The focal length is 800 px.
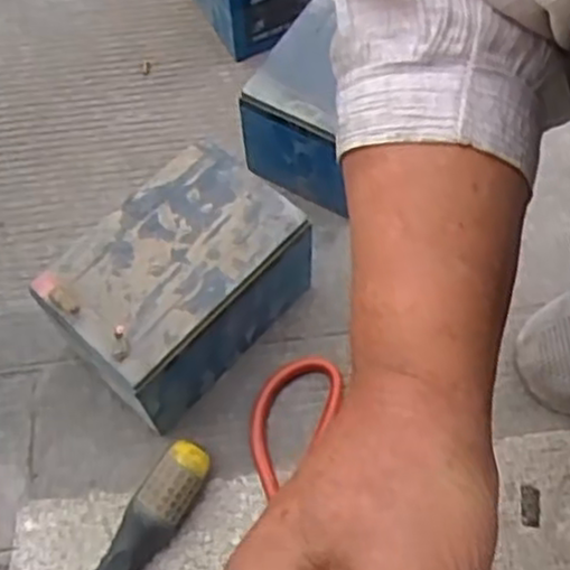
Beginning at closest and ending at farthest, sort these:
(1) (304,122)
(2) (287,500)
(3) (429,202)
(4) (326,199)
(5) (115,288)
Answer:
1. (2) (287,500)
2. (3) (429,202)
3. (5) (115,288)
4. (1) (304,122)
5. (4) (326,199)

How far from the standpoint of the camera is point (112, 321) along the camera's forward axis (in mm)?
472

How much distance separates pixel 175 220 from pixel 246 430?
0.498 feet

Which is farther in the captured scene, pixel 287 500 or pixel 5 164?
pixel 5 164

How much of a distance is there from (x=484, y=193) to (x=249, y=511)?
0.325 m

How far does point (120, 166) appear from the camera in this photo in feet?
2.109

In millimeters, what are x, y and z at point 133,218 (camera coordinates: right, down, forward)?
(-96, -42, 504)

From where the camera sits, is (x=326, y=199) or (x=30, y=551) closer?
(x=30, y=551)

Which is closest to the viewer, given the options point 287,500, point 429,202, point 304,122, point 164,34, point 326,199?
point 287,500

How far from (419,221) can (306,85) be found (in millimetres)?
316

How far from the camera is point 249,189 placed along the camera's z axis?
1.665ft

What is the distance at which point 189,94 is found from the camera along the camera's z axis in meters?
0.671

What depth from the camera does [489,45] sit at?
27.1 cm

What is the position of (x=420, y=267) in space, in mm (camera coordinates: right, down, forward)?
(44, -6, 258)

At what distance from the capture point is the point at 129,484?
0.536m

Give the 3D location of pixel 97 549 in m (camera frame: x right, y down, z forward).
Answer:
(-0.117, 0.165, 0.518)

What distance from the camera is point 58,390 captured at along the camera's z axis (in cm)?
56.3

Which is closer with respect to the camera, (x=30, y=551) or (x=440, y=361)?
(x=440, y=361)

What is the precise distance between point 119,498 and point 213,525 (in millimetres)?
63

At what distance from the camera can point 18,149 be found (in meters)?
0.654

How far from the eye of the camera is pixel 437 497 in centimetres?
22.5

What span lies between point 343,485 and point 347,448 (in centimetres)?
1.1

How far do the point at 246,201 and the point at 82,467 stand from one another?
0.680 ft
